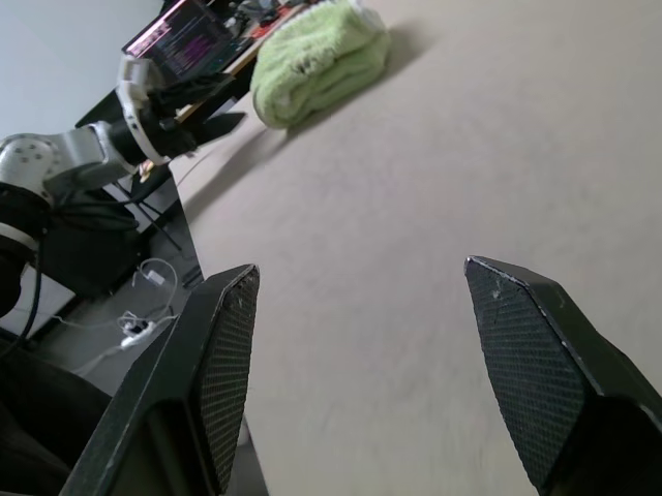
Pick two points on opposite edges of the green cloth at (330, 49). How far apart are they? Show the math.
Actual size ~ 13.6 cm
Edges: (252, 94), (380, 22)
Apparent size = sqrt((380 - 252)**2 + (94 - 22)**2) = 147 px
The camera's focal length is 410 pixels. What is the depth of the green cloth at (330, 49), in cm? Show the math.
Distance from the camera = focal length * actual size / apparent size = 410 * 13.6 / 147 = 37.9 cm
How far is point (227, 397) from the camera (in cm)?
7.2
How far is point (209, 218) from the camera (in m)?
0.397
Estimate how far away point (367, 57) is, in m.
0.368
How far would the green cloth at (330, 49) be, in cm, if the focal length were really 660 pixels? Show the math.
Distance from the camera = focal length * actual size / apparent size = 660 * 13.6 / 147 = 61.1 cm
